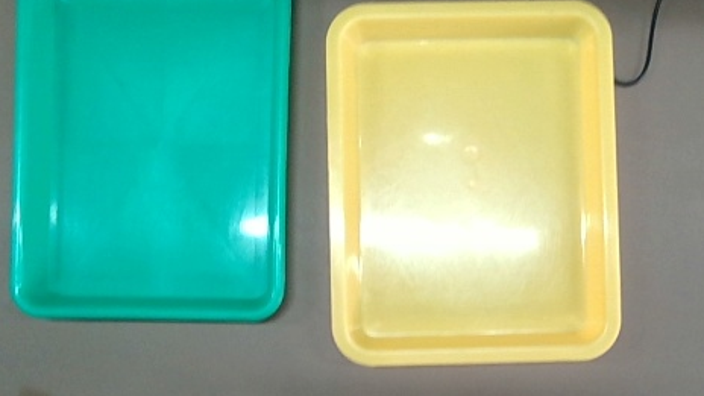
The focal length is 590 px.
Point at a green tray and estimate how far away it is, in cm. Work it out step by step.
Location: (149, 198)
Endpoints: (16, 135), (286, 141)
Size in the image = √((286 - 16)² + (141 - 135)²) = 270 px
Real size ≈ 25.0 cm
Distance from the camera = focal length · real size / size in the image = 590 · 25.0 / 270 = 54.6 cm
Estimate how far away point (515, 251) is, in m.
0.563
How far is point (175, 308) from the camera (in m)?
0.541
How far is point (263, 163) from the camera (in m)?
0.561
